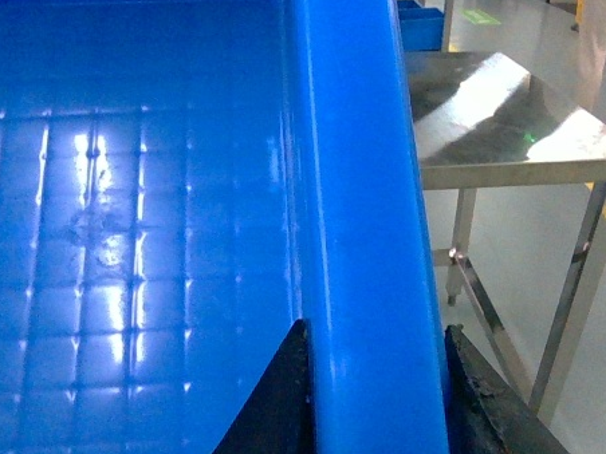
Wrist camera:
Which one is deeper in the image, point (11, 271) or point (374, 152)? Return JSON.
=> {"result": "point (11, 271)"}
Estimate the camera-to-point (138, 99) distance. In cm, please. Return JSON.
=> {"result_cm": 25.8}
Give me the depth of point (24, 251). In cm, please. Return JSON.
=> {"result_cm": 23.8}
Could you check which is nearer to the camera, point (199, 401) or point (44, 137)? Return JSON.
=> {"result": "point (199, 401)"}
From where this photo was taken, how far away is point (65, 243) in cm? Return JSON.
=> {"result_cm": 23.8}
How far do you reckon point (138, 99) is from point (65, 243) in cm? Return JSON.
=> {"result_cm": 7.6}
